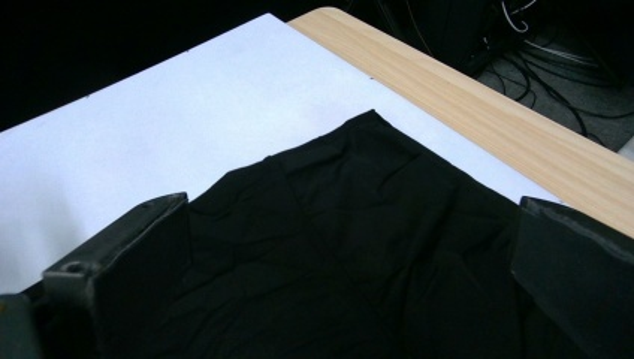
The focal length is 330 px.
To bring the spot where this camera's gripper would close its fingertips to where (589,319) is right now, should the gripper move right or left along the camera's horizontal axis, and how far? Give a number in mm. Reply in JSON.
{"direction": "right", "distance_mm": 47}

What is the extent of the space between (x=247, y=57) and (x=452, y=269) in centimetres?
31.6

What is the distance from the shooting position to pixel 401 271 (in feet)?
0.683

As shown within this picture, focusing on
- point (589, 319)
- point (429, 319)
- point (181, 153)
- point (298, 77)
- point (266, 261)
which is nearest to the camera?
point (589, 319)

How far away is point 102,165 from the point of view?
30.0 cm

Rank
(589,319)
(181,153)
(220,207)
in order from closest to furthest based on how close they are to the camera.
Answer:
1. (589,319)
2. (220,207)
3. (181,153)

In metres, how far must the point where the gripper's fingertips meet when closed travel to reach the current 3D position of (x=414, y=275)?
0.121

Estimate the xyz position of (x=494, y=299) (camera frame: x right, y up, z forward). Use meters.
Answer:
(0.106, -0.072, 0.193)

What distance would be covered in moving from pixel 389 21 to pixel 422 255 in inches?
50.08

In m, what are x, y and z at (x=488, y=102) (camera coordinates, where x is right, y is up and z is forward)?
(0.176, 0.079, 0.333)

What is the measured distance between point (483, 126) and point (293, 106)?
186mm

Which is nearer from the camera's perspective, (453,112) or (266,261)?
(266,261)

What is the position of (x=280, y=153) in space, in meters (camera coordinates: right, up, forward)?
(-0.031, 0.022, 0.277)

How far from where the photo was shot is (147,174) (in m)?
0.289

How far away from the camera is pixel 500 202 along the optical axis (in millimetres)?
235

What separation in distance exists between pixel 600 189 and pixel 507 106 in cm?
11.1

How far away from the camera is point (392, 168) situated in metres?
0.262

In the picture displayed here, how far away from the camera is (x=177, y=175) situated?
285 mm

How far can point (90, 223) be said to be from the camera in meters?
0.261

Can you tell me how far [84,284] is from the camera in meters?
0.053

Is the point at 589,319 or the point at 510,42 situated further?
the point at 510,42

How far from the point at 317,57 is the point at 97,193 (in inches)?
10.22

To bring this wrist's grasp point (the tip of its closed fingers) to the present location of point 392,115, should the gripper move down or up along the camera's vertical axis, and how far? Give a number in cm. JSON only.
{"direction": "up", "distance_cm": 6.6}

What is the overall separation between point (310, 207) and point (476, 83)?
0.244 meters

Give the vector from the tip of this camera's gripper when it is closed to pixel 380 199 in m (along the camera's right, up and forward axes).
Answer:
(0.039, -0.009, 0.134)

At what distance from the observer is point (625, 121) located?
3.693 feet

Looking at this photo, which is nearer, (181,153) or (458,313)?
(458,313)
